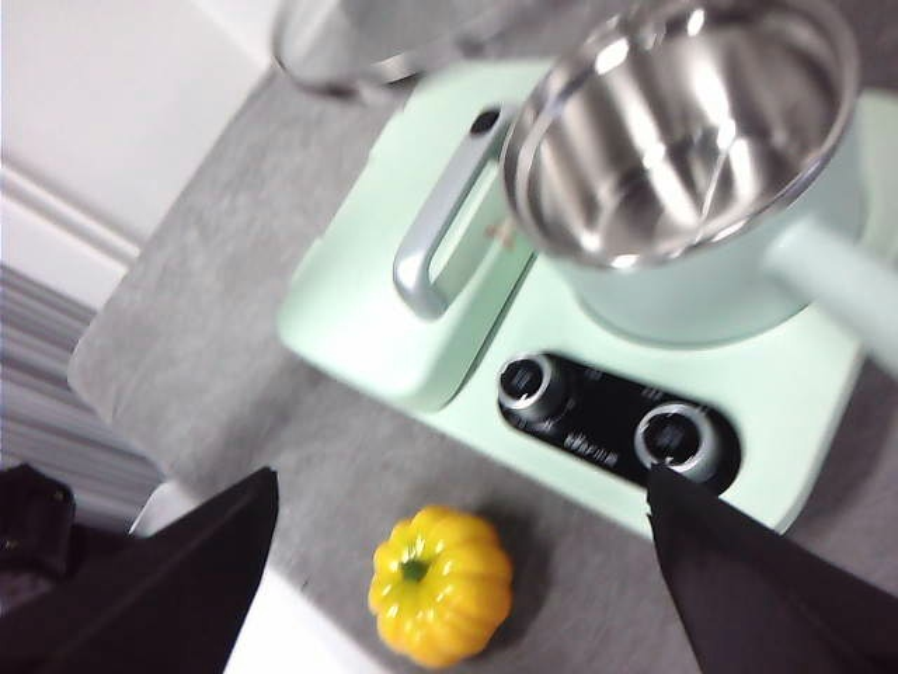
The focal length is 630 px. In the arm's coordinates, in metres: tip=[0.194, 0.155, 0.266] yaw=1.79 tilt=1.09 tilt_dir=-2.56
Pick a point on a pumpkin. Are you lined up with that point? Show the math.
Pumpkin: pixel (438, 586)
Spot straight below the gripper: (758, 658)
Error right in the image ≈ -0.140 m
Error up in the image ≈ 0.036 m
Image right, in the arm's axes = (cos(yaw), sin(yaw)) = (cos(1.79), sin(1.79)) = (-0.217, 0.976)
Image up, in the arm's axes = (-sin(yaw), cos(yaw)) = (-0.976, -0.217)
Move = error right * image right + error up * image up = -0.140 * (-0.217, 0.976) + 0.036 * (-0.976, -0.217) = (-0.005, -0.144) m
Target = tip + move = (0.194, 0.155) + (-0.005, -0.144) = (0.189, 0.011) m
Length of the move = sqrt((-0.005)^2 + (-0.144)^2) = 0.144 m
Lined up (within 0.02 m)? 0.144 >= 0.02, so no
